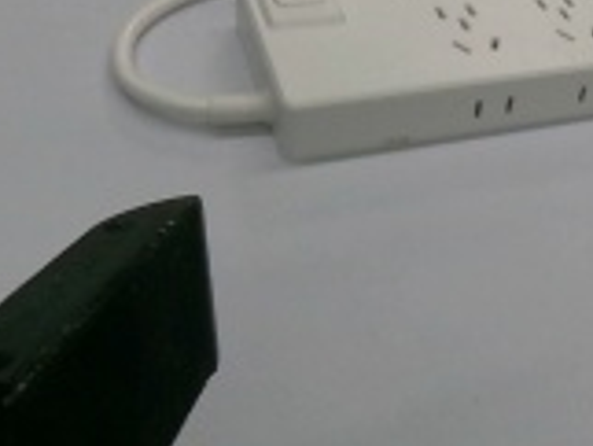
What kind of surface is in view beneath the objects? A plain, pale grey surface
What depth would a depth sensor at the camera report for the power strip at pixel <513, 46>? 11.4 inches
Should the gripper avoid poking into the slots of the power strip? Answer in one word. Yes
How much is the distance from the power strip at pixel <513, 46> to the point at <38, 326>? 9.8 inches
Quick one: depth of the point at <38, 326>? 3.0 inches
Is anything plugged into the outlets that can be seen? No, the visible outlets are all empty.
